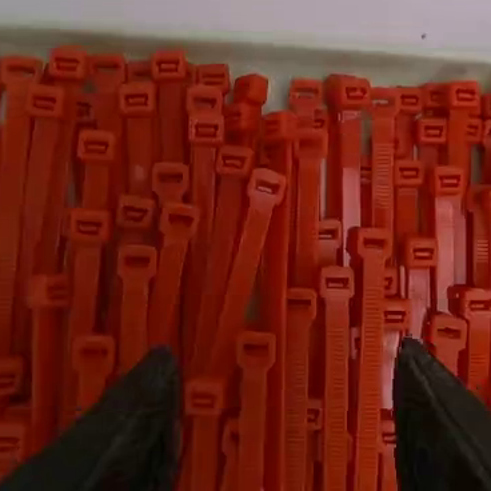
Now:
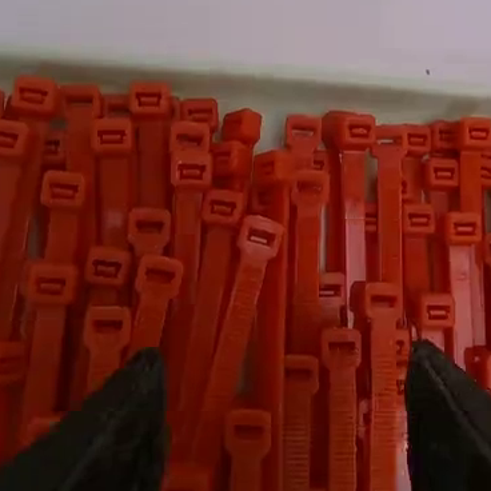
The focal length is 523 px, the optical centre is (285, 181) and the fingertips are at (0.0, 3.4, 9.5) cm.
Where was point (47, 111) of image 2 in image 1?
[79, 77]
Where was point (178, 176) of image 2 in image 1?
[194, 134]
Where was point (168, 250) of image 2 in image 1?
[187, 197]
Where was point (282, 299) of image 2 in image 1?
[285, 240]
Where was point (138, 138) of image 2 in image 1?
[158, 100]
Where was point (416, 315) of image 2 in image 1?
[404, 256]
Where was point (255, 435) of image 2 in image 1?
[262, 353]
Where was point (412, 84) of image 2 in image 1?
[406, 50]
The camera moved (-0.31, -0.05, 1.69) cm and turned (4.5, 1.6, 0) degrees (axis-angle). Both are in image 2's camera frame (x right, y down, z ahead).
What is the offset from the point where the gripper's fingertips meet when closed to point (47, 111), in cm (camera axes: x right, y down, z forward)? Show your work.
In image 1: (79, 77)
Lens distortion: small
Without the rotation = (79, 77) rotated by (-4.5, -1.6, 0) degrees = (65, 118)
Shift in x = 65 − 47 = 18 px
Pixels from centre = 65 − 285 = -220 px
Depth = (focal length × move right − pixels from centre × move ahead) / shift = (523 × (-0.31) − (-220) × 1.69) / 18 = (-162.13 − (-371.8)) / 18 = 209.67 / 18 = 11.6 cm
Right of the camera = (x − centre x) × depth / focal length = (47 − 285) × 11.6 / 523 = -5.3 cm
Down from the camera = (y − centre y) × depth / focal length = (111 − 181) × 11.6 / 523 = -1.6 cm
From the fingertips = (right, down, depth) − fingertips = (-5.3, -1.6, 11.6) − (0.0, 3.4, 9.5) = (-5.3, -5.0, 2.1) cm
Would the fingertips close on that exact spot? no
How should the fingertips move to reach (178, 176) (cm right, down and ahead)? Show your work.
In image 1: (194, 134)
Lens distortion: small
Without the rotation = (194, 134) rotated by (-4.5, -1.6, 0) degrees = (179, 175)
Shift in x = 179 − 178 = 1 px, too small to triangulate
Depth ≈ 11.7 cm
Right of the camera = (x − centre x) × depth / focal length = (178 − 285) × 11.7 / 523 = -2.4 cm
Down from the camera = (y − centre y) × depth / focal length = (176 − 181) × 11.7 / 523 = -0.1 cm
From the fingertips = (right, down, depth) − fingertips = (-2.4, -0.1, 11.7) − (0.0, 3.4, 9.5) = (-2.4, -3.5, 2.2) cm
Would the fingertips close on that exact spot? no
